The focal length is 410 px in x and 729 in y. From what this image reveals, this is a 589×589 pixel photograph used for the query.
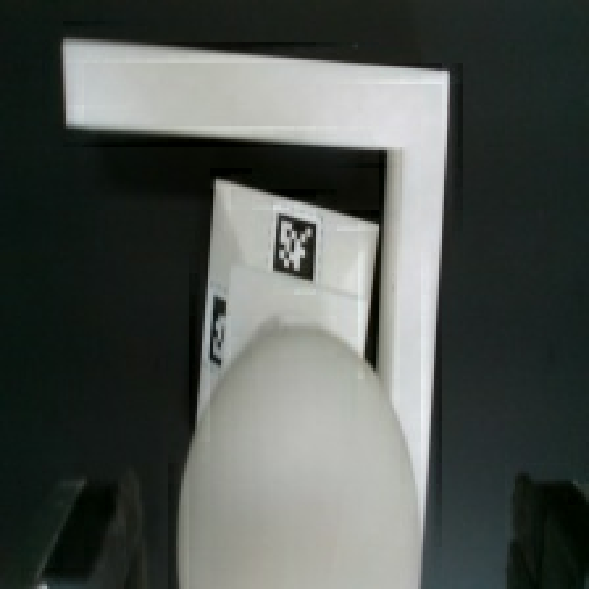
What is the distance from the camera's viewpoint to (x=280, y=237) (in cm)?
20.6

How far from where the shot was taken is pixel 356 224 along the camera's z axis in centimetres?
21.1

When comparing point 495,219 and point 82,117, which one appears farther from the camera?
point 495,219

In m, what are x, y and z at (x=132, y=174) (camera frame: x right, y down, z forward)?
(-0.084, -0.033, 0.212)

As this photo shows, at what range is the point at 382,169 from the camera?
0.22 meters

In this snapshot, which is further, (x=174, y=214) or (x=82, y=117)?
(x=174, y=214)

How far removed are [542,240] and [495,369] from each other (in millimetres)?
47

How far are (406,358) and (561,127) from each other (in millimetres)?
113

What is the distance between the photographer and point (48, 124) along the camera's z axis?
0.21 m

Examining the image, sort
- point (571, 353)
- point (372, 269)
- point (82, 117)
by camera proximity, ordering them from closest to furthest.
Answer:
1. point (82, 117)
2. point (372, 269)
3. point (571, 353)

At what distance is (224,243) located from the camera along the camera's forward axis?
8.15 inches

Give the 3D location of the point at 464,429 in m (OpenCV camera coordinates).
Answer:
(0.094, 0.045, 0.237)

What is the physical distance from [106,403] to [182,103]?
10.4 centimetres

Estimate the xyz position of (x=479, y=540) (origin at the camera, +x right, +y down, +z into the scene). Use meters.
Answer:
(0.106, 0.083, 0.244)

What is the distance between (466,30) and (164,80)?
15.1 cm

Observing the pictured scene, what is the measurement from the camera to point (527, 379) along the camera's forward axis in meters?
0.24

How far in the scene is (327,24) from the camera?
0.693ft

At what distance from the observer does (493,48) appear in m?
0.22

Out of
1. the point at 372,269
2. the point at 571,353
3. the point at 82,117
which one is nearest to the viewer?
the point at 82,117

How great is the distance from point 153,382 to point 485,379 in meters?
0.18

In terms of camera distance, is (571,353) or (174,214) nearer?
(174,214)

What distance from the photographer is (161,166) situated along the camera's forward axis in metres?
0.21
